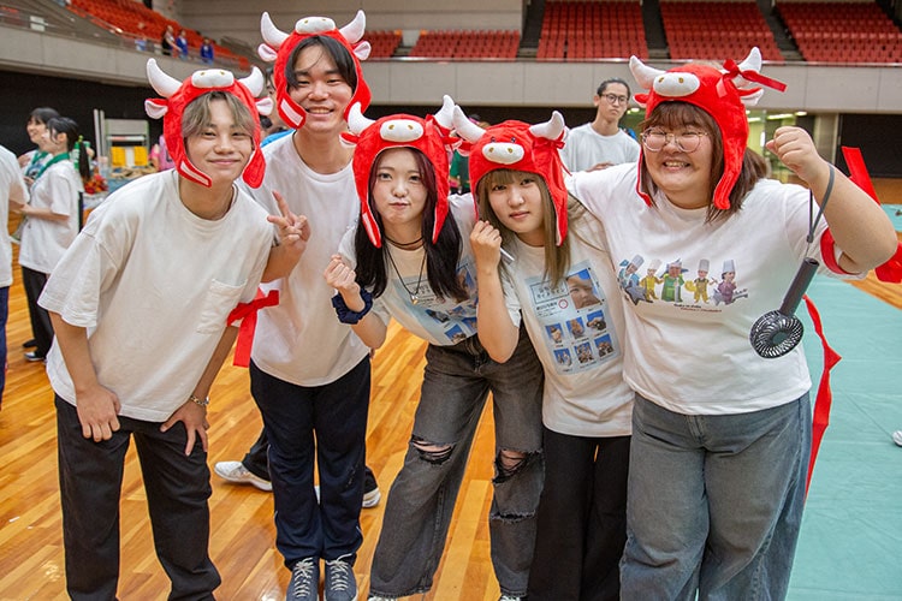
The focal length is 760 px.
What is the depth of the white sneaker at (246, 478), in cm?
355.9
